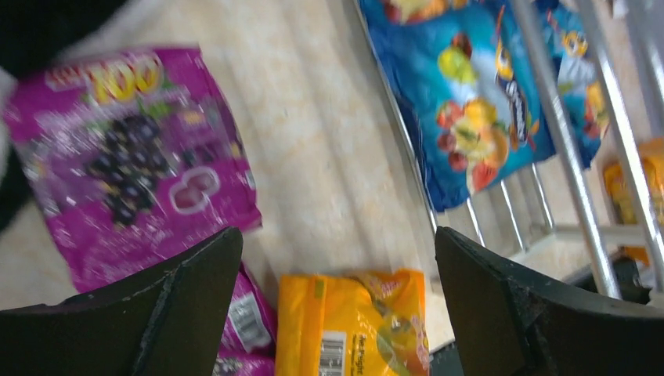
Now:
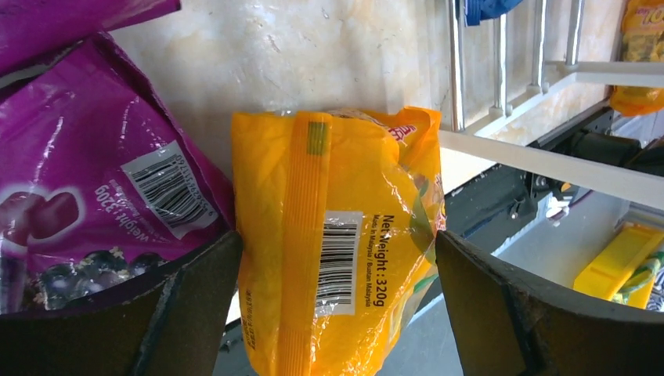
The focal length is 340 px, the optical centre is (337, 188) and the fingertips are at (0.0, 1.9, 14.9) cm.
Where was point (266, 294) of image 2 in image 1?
out of view
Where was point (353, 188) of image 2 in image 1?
[339, 318]
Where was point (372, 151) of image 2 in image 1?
[350, 296]
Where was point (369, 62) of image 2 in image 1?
[375, 239]
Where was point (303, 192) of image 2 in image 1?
[311, 319]
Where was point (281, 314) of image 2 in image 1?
out of view
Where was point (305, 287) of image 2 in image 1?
out of view
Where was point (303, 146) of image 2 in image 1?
[312, 293]
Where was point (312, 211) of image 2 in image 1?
[315, 330]
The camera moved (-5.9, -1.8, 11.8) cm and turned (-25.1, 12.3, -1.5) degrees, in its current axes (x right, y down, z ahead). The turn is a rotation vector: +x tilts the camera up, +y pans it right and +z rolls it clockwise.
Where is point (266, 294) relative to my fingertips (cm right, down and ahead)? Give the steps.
In image 1: out of view, so can't triangulate
Estimated depth: about 14.5 cm
Right of the camera = (x - centre x) * depth / focal length = (266 - 337) * 14.5 / 340 = -3.0 cm
Down from the camera = (y - centre y) * depth / focal length = (294 - 188) * 14.5 / 340 = 4.5 cm
Offset = (right, down, depth) - fingertips = (-3.0, 4.5, 14.5) - (0.0, 1.9, 14.9) = (-3.0, 2.6, -0.4) cm
Would the fingertips close on that exact spot? maybe
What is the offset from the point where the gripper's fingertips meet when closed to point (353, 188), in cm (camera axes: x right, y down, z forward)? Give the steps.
In image 1: (339, 318)
Lens distortion: small
With the camera's turn undone = (339, 318) rotated by (25.1, -12.3, 1.5) degrees = (265, 163)
Disparity in x = 265 - 353 = -88 px
Pixels from centre = 265 - 337 = -72 px
Depth = (focal length * move right - pixels from centre * move ahead) / disparity = (340 * (-5.9) - (-72) * 11.8) / (-88) = (-2006 - (-849.6)) / (-88) = -1156.4 / (-88) = 13.1 cm
Right of the camera = (x - centre x) * depth / focal length = (353 - 337) * 13.1 / 340 = 0.6 cm
Down from the camera = (y - centre y) * depth / focal length = (188 - 188) * 13.1 / 340 = 0.0 cm
Offset = (right, down, depth) - fingertips = (0.6, 0.0, 13.1) - (0.0, 1.9, 14.9) = (0.6, -1.9, -1.8) cm
Would the fingertips close on that exact spot? no
